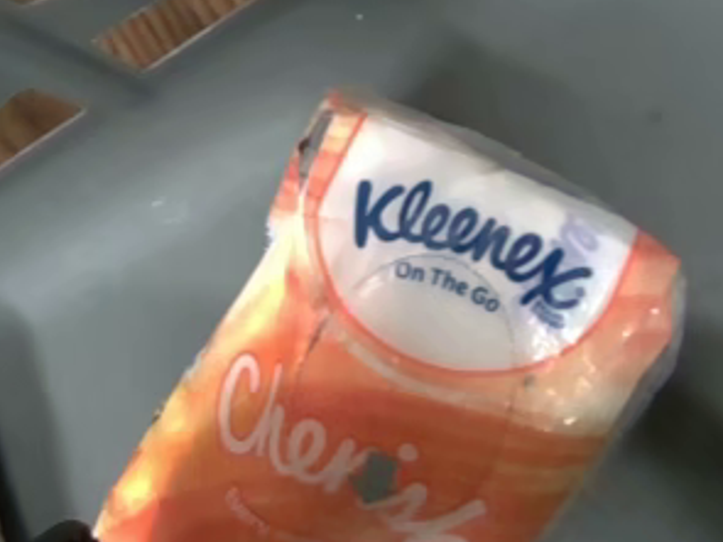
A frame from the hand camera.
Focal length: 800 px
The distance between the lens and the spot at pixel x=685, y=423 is 11cm.
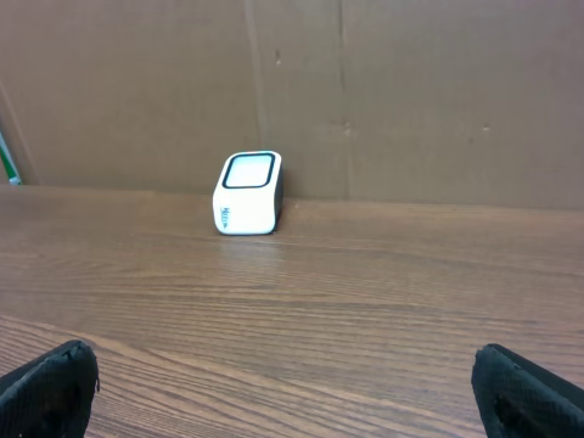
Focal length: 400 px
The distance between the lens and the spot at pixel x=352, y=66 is 56cm.
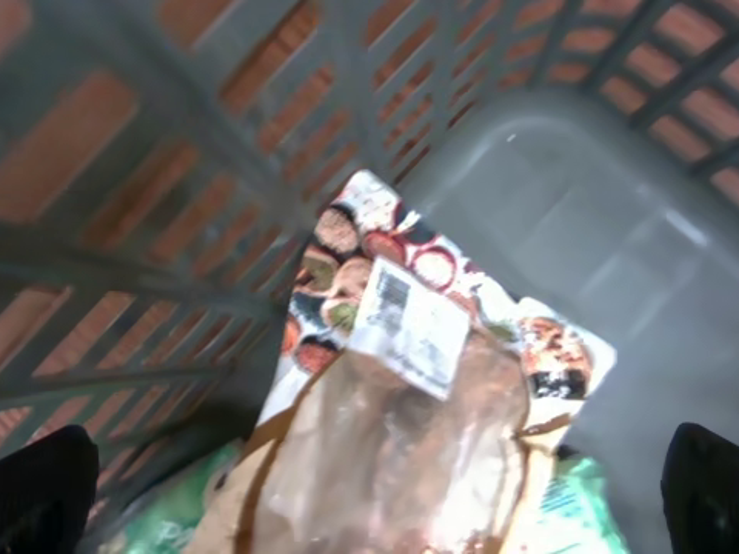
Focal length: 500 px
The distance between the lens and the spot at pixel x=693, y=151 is 22cm.
